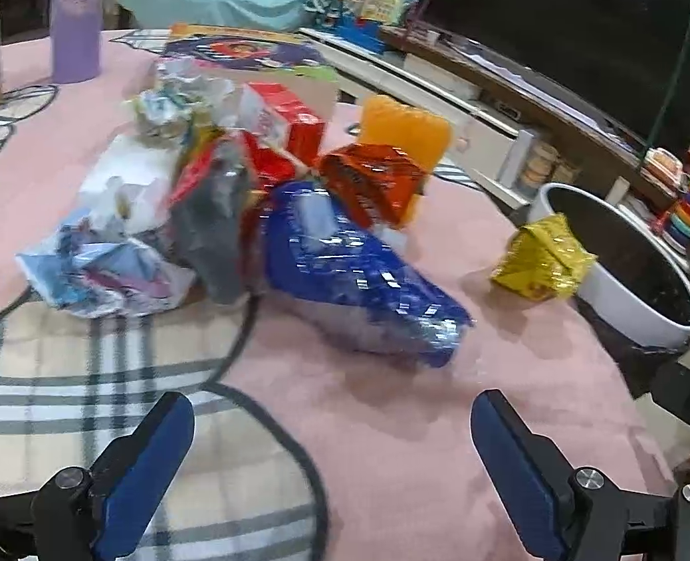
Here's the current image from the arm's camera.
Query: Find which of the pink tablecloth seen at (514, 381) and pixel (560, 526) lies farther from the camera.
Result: The pink tablecloth seen at (514, 381).
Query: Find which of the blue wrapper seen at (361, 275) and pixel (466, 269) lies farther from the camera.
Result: Pixel (466, 269).
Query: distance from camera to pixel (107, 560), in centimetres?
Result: 5.2 centimetres.
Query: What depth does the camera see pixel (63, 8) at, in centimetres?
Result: 28.2 centimetres.
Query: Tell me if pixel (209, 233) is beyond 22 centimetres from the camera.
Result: No.
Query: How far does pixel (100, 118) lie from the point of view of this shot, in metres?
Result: 0.293 metres.
